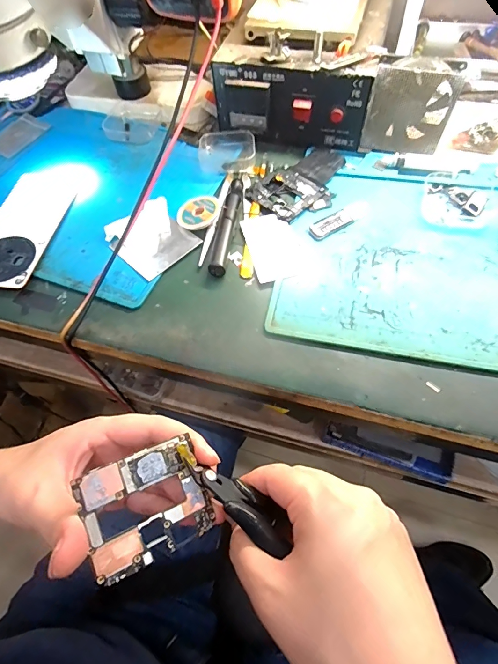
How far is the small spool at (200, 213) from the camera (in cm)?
37.7
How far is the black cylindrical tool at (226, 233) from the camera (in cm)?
37.0
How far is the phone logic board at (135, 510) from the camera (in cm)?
20.2
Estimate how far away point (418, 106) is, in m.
0.366
